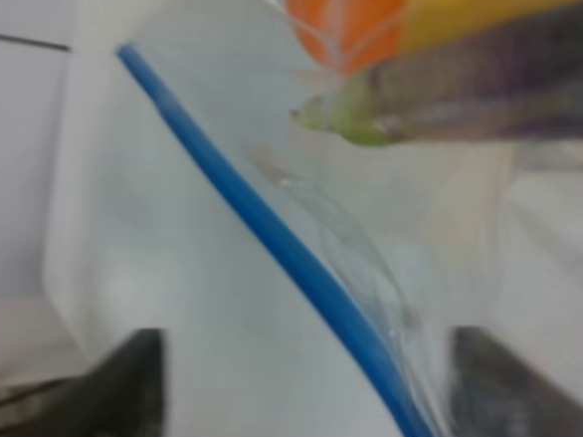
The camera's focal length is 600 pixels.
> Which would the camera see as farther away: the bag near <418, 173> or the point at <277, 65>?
The point at <277, 65>
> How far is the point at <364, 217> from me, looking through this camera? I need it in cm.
35.2 centimeters
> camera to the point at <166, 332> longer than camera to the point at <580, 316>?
Yes
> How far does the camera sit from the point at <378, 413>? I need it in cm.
35.1 centimeters
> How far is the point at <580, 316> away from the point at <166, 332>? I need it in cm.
39.2 centimeters
